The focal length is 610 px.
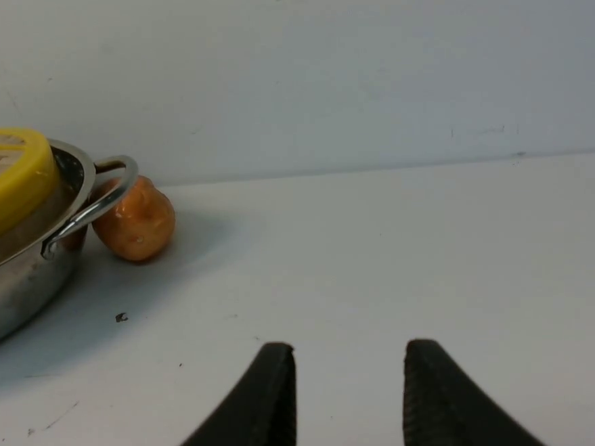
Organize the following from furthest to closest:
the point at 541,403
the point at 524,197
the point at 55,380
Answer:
the point at 524,197 → the point at 55,380 → the point at 541,403

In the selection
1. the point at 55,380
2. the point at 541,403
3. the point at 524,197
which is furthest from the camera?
the point at 524,197

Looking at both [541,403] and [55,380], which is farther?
[55,380]

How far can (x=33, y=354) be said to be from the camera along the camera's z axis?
0.400m

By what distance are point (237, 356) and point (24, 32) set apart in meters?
0.349

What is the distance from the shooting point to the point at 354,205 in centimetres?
52.4

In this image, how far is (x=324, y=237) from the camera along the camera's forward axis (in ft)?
1.591

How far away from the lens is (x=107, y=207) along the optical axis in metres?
0.413

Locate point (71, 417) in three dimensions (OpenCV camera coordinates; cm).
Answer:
(-12.5, 10.9, 34.9)

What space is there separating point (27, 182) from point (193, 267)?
0.129 meters

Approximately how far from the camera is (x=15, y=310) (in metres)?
0.402

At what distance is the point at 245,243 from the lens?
0.490 m

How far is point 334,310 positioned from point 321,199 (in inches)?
6.20

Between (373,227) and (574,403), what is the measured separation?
0.216 metres

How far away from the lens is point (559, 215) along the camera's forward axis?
47.4cm

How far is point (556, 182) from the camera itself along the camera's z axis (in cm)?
52.2

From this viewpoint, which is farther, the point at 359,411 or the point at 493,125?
the point at 493,125

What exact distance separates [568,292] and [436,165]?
211 mm

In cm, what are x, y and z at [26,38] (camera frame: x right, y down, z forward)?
(-23.1, -15.7, 53.9)

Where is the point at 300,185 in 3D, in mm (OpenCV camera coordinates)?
(3, -35, 569)

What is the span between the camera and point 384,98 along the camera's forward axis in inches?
21.52

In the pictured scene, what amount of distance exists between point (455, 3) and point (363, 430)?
1.162 feet

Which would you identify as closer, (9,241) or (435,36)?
(9,241)
